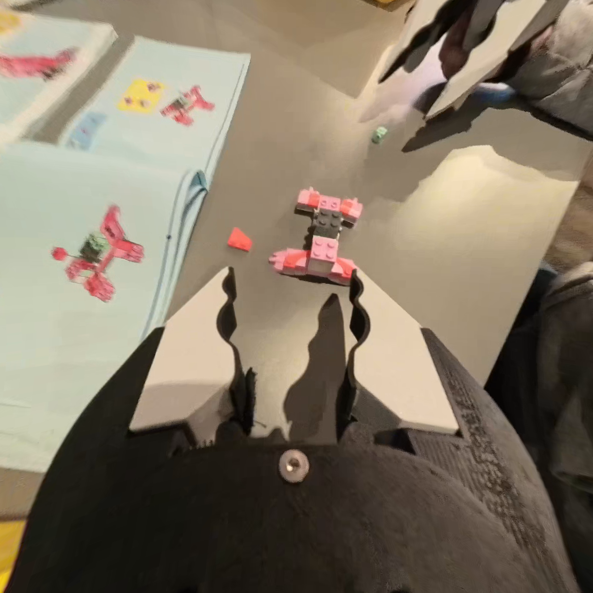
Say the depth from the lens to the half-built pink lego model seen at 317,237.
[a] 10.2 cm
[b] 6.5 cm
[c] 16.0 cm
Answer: [c]
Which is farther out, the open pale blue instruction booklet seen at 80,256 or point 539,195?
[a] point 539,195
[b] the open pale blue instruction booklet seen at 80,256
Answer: [a]
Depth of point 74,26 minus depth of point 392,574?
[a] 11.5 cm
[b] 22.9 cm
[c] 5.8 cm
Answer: [b]
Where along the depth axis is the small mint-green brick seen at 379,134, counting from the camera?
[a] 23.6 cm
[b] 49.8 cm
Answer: [a]
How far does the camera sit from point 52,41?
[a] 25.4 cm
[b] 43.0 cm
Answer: [a]
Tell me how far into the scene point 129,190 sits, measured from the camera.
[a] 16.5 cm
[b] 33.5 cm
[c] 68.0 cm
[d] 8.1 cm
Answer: [a]
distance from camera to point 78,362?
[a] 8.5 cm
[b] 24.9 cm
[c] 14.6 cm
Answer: [c]
